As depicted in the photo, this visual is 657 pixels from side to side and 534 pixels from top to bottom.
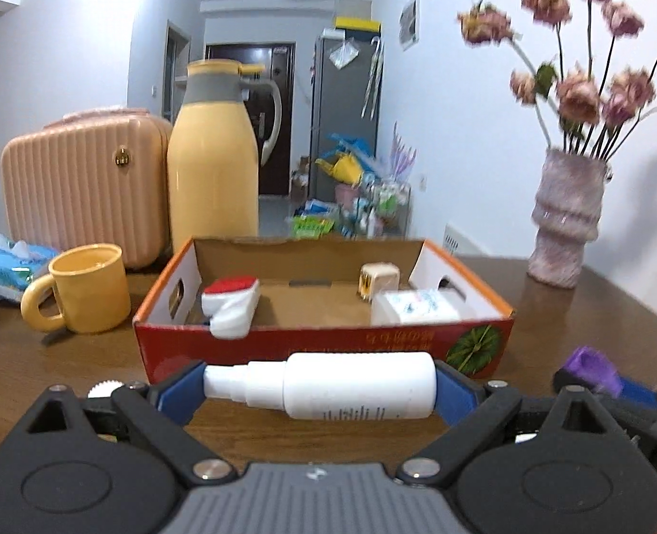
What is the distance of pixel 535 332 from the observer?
0.41 metres

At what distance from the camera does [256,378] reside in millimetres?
132

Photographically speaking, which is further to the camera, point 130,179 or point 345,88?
point 345,88

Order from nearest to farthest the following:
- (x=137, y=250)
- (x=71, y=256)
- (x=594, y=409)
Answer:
(x=594, y=409) → (x=71, y=256) → (x=137, y=250)

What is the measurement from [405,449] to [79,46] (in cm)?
326.6

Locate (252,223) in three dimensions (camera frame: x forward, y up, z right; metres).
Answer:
(0.534, 0.067, -0.116)

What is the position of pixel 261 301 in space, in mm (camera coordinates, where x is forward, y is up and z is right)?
(448, -44, -85)

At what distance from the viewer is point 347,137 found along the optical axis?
2727 mm

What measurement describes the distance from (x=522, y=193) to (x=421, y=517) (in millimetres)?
1178

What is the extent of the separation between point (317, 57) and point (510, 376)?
304.2 centimetres

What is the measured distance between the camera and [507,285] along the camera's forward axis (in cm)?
55.1

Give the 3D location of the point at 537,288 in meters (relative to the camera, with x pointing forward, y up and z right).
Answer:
(0.550, -0.035, 0.365)

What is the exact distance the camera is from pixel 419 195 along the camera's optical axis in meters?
1.96

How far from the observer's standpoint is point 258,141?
4438mm

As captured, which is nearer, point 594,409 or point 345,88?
point 594,409

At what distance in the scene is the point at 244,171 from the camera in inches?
19.41

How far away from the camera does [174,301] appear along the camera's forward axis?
0.37 metres

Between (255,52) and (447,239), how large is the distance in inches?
155.83

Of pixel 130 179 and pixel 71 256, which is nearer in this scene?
pixel 71 256

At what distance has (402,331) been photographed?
27.7cm

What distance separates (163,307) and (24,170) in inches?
15.35

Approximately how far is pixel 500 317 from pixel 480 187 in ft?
3.73

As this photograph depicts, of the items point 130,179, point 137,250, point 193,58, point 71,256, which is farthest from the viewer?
point 193,58
